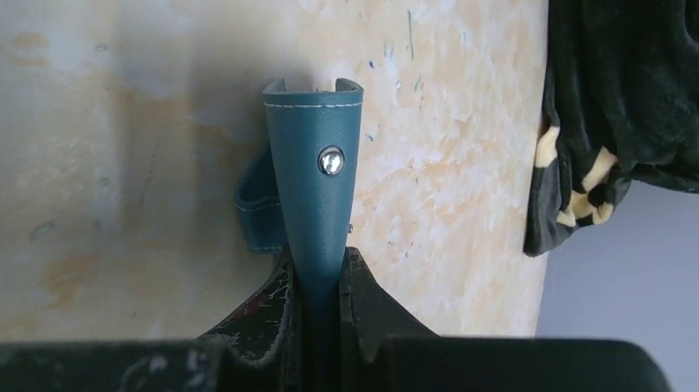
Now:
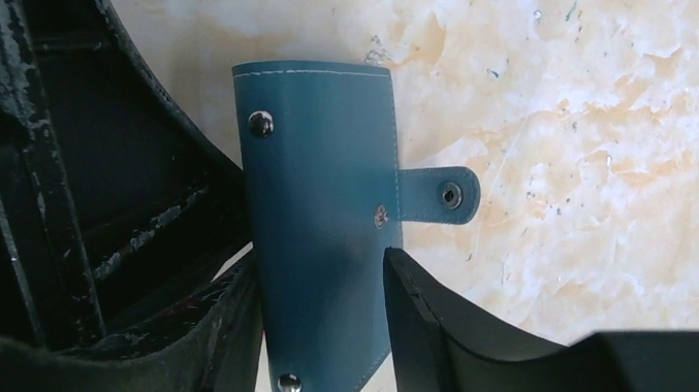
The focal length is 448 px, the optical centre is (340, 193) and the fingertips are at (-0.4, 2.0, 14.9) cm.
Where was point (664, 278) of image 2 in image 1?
[459, 291]
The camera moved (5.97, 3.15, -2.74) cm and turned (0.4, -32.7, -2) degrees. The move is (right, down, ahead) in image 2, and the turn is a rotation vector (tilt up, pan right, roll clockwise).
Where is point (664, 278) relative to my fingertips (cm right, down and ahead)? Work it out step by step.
Match in image 1: (459, 291)
Lens distortion: small
Without the rotation = (459, 291) rotated by (-0.4, 32.7, 2) degrees = (825, 349)
Disparity in x = 825 − 664 = 161 px
Pixels from centre = 825 − 340 = 485 px
Depth = (focal length × move right − pixels from centre × move ahead) / disparity = (448 × 5.97 − 485 × (-2.74)) / 161 = (2674.56 − (-1328.9)) / 161 = 4003.46 / 161 = 24.9 cm
Right of the camera ≈ 18.3 cm
Down from the camera ≈ 4.7 cm
Offset = (right, down, depth) − fingertips = (18.3, 4.7, 24.9) − (-0.4, 2.0, 14.9) = (18.7, 2.7, 10.0) cm
Would closing now pinch that exact spot? no
